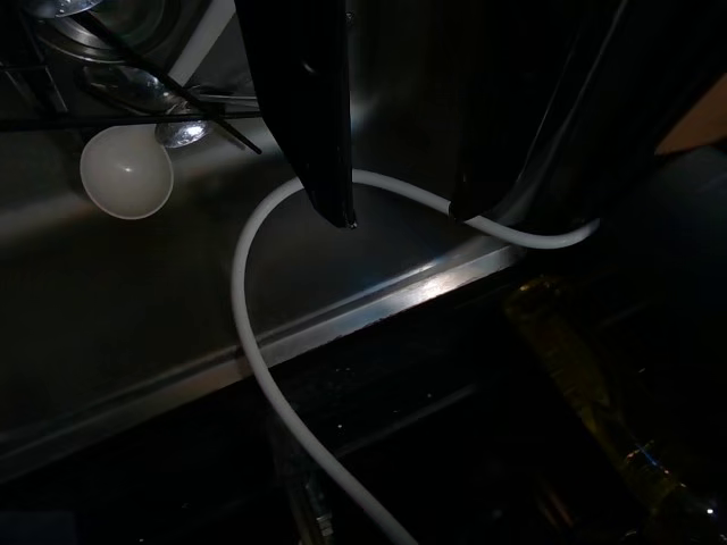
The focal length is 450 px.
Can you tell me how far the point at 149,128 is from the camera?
1.220 ft

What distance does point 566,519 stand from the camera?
38.5 cm

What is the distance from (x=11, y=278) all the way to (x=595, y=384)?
50.4 centimetres

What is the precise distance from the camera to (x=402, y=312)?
15.15 inches

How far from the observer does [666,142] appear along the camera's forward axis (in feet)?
0.986

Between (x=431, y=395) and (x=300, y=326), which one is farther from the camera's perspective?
(x=431, y=395)

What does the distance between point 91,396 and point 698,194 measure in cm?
46.0

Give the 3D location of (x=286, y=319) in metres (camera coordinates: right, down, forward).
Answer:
(-0.065, 0.030, 0.360)

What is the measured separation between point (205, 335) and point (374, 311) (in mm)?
135

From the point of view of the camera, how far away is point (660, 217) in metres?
0.329

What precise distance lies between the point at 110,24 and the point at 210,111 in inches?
3.69

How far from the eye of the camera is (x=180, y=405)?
34.2 cm

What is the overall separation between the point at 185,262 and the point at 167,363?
8.8 cm

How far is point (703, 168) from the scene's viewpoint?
322mm

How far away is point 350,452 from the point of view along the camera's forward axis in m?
0.411

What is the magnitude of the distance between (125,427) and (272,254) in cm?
17.3

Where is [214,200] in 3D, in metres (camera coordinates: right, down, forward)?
(-0.139, -0.074, 0.407)

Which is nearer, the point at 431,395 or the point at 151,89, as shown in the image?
the point at 151,89

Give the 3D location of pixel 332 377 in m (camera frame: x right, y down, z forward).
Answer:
(-0.031, 0.083, 0.397)

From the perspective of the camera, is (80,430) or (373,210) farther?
(373,210)

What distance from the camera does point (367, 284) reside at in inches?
14.71
